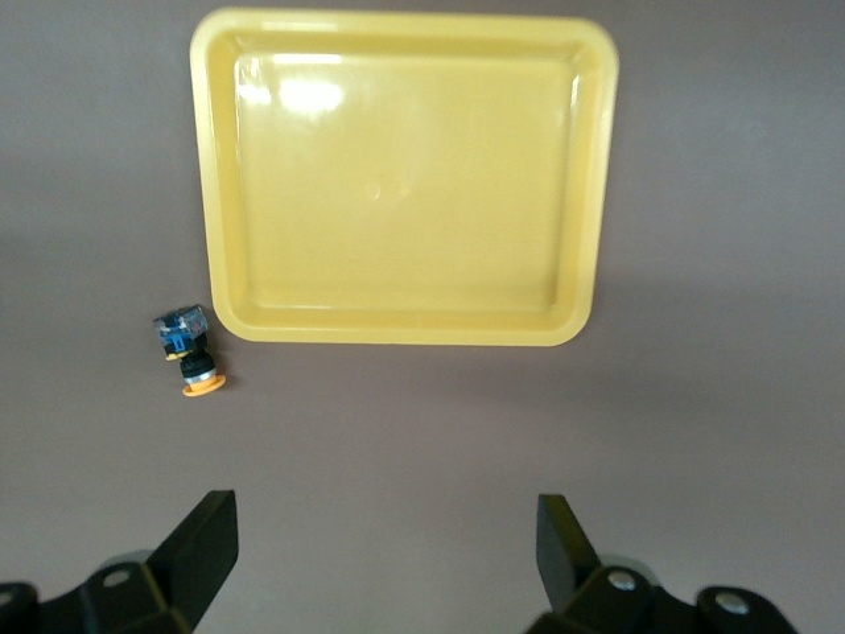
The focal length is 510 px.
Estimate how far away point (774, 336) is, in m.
0.489
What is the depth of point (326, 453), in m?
0.519
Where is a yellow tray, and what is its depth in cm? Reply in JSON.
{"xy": [404, 185], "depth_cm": 44.6}
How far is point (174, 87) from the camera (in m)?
0.422
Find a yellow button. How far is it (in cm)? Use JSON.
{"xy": [189, 352], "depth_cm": 45.5}
